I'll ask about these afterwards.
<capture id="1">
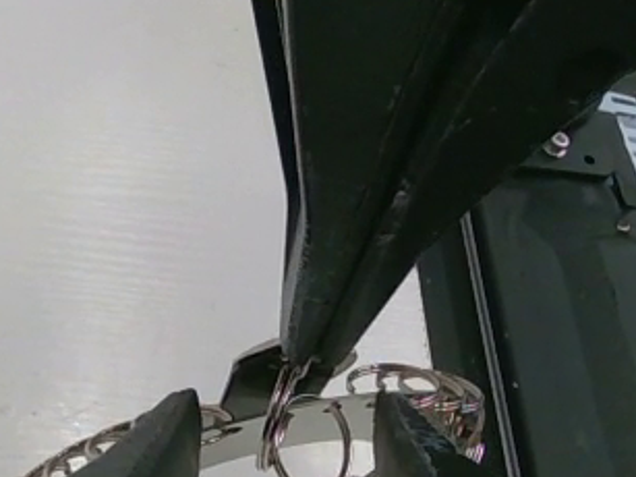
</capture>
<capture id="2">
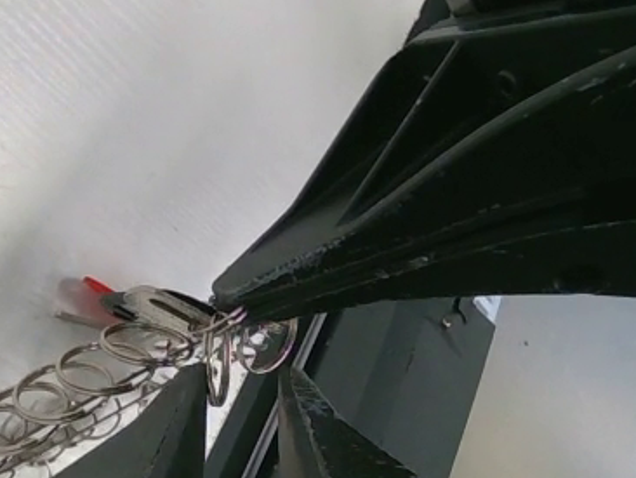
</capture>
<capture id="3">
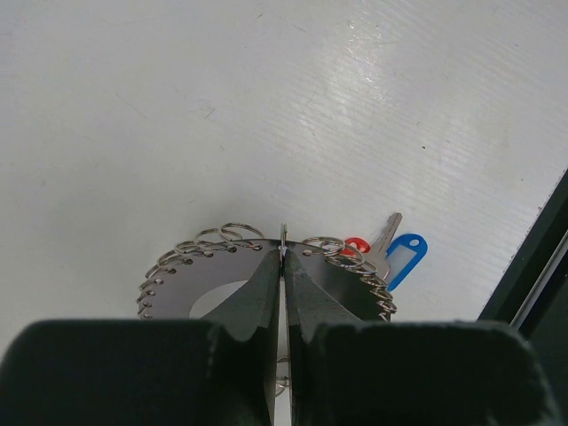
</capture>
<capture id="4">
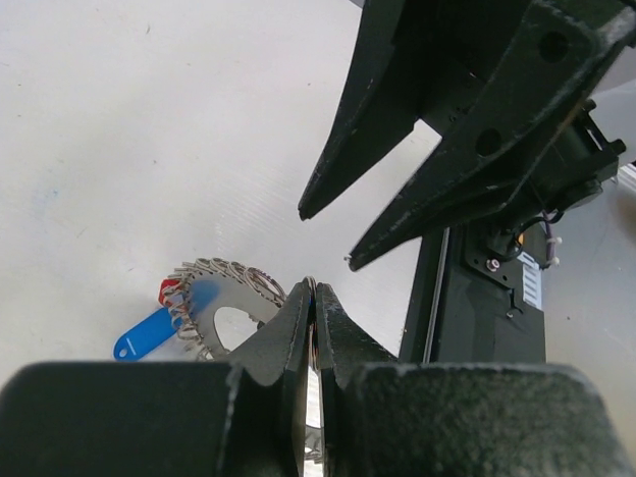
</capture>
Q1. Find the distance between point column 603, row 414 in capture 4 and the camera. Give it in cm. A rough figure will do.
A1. The depth is 3 cm.

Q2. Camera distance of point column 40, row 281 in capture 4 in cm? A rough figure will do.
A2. That's 26 cm.

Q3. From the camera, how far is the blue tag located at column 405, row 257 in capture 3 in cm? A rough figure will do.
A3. Roughly 23 cm from the viewpoint.

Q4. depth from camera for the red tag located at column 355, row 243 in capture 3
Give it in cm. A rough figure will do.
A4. It's 23 cm away.

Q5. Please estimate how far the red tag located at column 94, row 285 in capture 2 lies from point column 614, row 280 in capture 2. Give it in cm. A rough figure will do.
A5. Around 21 cm, point to point.

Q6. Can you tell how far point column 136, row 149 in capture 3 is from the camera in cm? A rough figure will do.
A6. I'd estimate 22 cm.

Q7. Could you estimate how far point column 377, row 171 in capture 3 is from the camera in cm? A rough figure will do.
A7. Looks like 23 cm.

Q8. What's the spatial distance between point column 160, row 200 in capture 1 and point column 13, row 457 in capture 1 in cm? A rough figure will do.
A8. ~13 cm

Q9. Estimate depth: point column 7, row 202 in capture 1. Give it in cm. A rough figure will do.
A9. That's 34 cm.

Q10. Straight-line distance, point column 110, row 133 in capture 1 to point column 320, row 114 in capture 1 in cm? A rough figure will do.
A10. I get 29 cm.

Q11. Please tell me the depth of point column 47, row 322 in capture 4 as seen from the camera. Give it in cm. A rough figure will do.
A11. 25 cm, roughly.

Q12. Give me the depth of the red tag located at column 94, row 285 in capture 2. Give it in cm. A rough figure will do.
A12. Roughly 28 cm.

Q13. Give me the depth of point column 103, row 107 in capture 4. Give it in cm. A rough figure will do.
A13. It's 34 cm away.

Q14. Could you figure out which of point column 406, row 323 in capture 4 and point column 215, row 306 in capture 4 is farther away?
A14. The farther one is point column 406, row 323 in capture 4.

